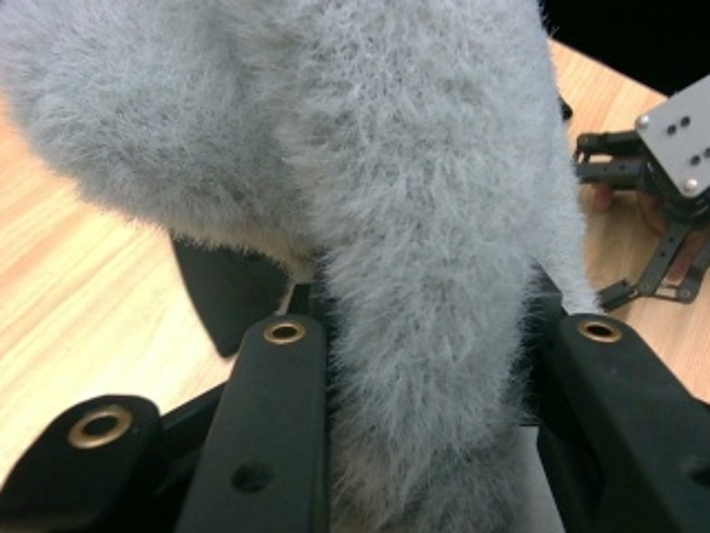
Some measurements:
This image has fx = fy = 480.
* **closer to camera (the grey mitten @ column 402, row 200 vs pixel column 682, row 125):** The grey mitten @ column 402, row 200
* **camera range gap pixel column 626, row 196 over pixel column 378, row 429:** 12.0 inches
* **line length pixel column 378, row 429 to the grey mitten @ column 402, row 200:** 1.4 inches
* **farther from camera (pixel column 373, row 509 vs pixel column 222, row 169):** Pixel column 222, row 169
